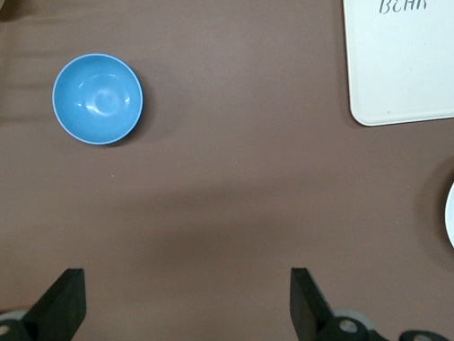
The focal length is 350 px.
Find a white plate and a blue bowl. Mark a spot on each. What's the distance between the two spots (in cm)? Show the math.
White plate: pixel (420, 9), depth ~ 55.8 cm
Blue bowl: pixel (97, 92), depth ~ 55.4 cm
Difference in the image plane ~ 53.8 cm
Depth difference = 55.8 - 55.4 = 0.4 cm
Distance = sqrt(difference in the image plane**2 + depth difference**2) = sqrt(53.8**2 + 0.4**2) = 53.8 cm
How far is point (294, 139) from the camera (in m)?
0.577
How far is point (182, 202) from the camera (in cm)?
58.4
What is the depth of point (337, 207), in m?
0.588
